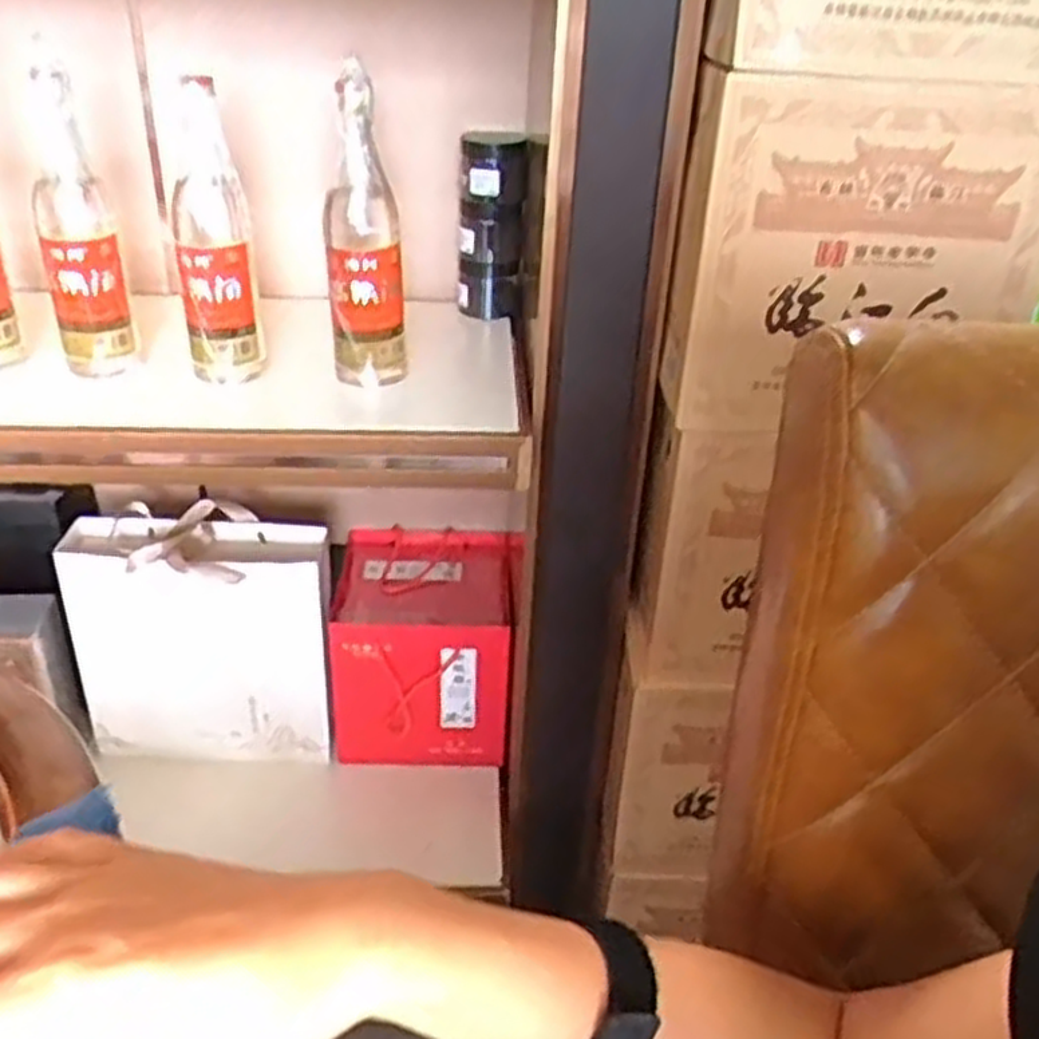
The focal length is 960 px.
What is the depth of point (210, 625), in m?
1.114
